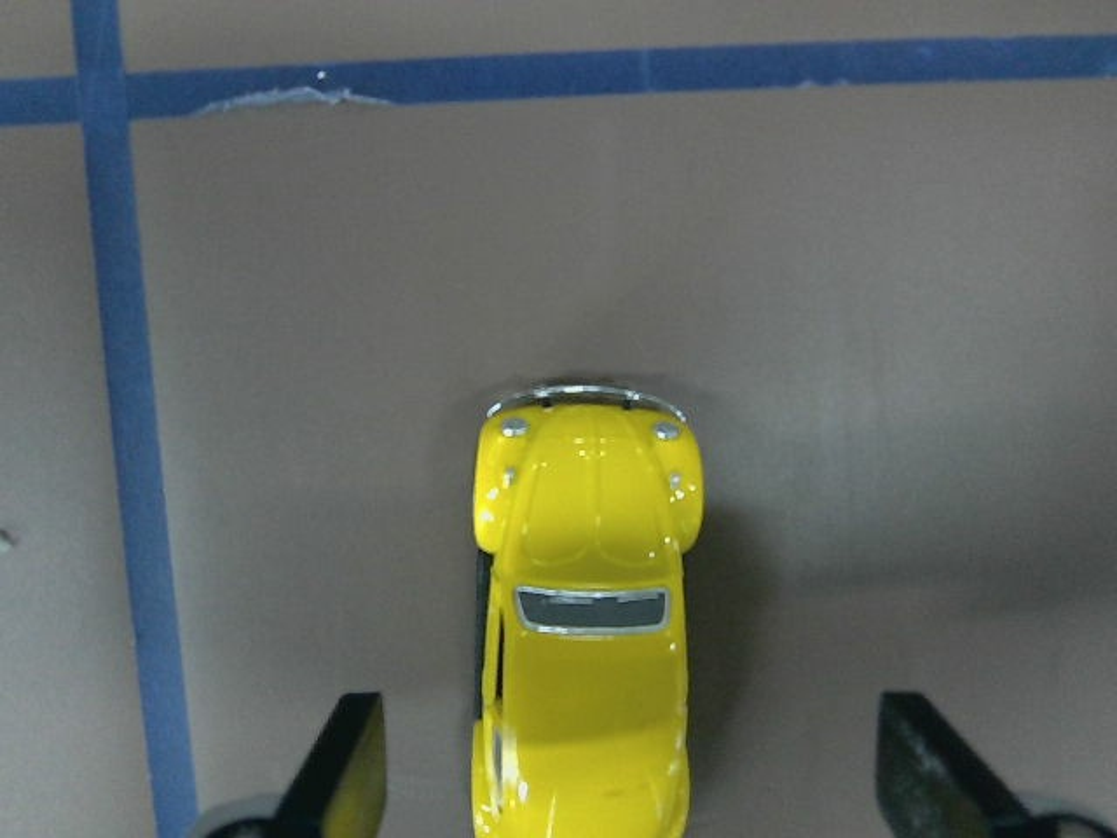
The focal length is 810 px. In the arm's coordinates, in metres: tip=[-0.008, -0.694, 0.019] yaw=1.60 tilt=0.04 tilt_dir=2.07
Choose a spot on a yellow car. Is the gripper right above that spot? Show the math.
Yellow car: at (587, 484)
Where the gripper would land: (626, 711)
Error right in the image ≈ -0.008 m
Error up in the image ≈ 0.046 m
Image right, in the arm's axes = (cos(yaw), sin(yaw)) = (cos(1.60), sin(1.60)) = (-0.029, 1.000)
Image up, in the arm's axes = (-sin(yaw), cos(yaw)) = (-1.000, -0.029)
Move = error right × image right + error up × image up = -0.008 × (-0.029, 1.000) + 0.046 × (-1.000, -0.029) = (-0.046, -0.009) m
Target = tip + move = (-0.008, -0.694) + (-0.046, -0.009) = (-0.054, -0.703) m
Distance to move = √((-0.046)² + (-0.009)²) = 0.047 m
Lined up (within 0.02 m)? 0.047 ≥ 0.02, so no
